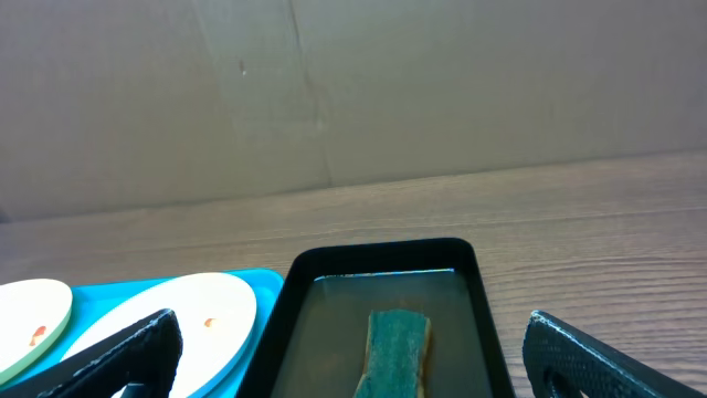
<question>Quick one: lateral offset from the jaws to the sponge in centimetres? Leave out the unit. Positive means right.</question>
<answer>3.5</answer>
<question>I need the approach-axis distance from the fingertips to the back white plate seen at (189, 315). In centimetres, please. Leave out the unit.</question>
<answer>22.9</answer>
<question>How much farther forward along the gripper's axis is the sponge than the fingertips in centimetres? Leave out the unit.</question>
<answer>13.0</answer>
